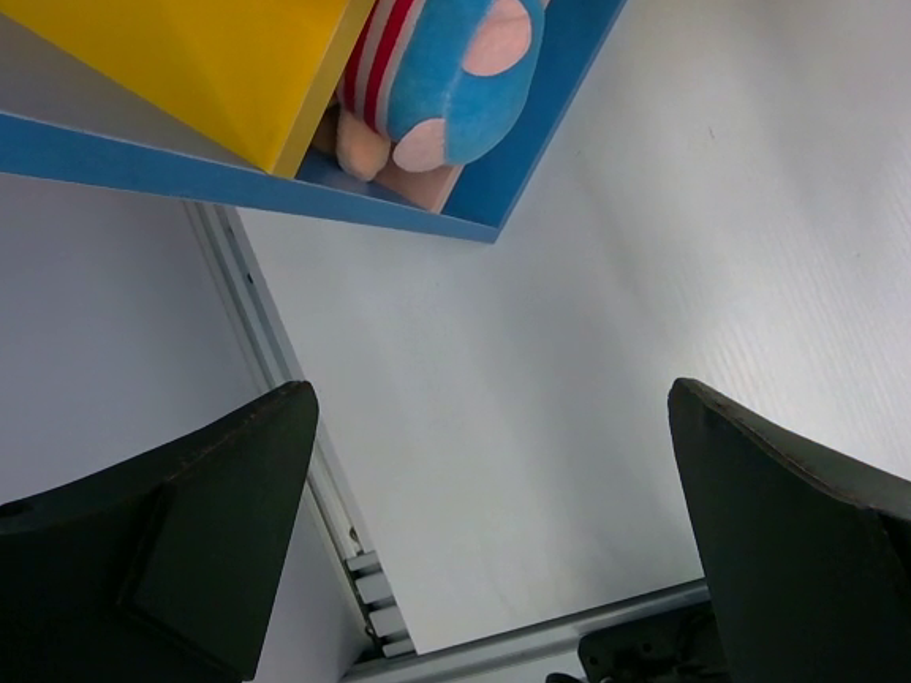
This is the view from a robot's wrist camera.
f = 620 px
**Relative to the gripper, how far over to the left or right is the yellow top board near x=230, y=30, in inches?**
left: 3.1 inches

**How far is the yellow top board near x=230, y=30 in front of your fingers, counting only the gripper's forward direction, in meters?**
0.101 meters

